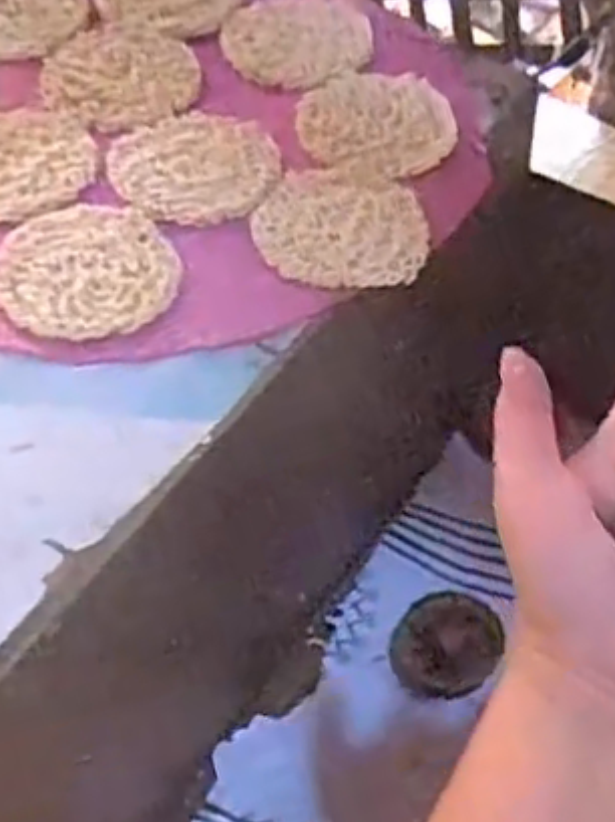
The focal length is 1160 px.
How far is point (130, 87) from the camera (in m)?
0.599
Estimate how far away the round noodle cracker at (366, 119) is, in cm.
59.1
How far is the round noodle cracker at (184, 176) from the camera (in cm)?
56.4
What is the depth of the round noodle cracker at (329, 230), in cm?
54.2
